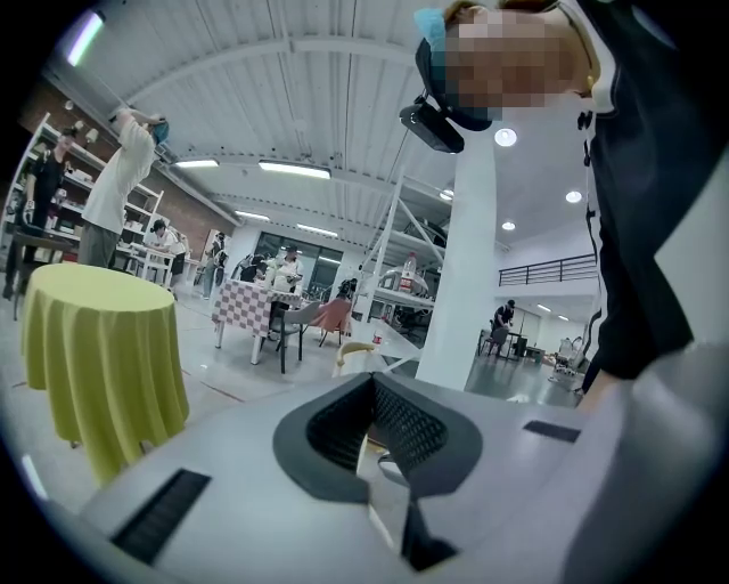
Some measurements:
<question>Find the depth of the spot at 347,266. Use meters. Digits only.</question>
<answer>5.10</answer>
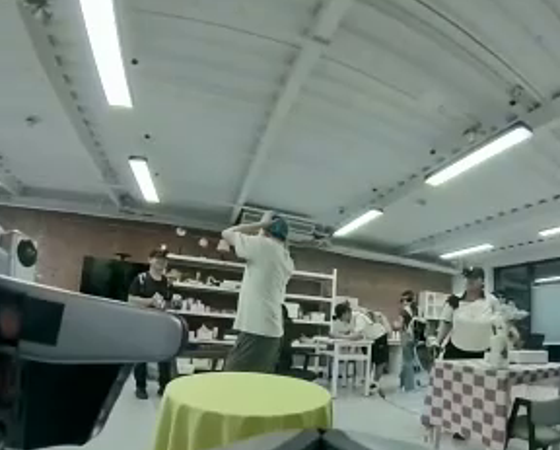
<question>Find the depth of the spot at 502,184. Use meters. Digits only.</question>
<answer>3.27</answer>
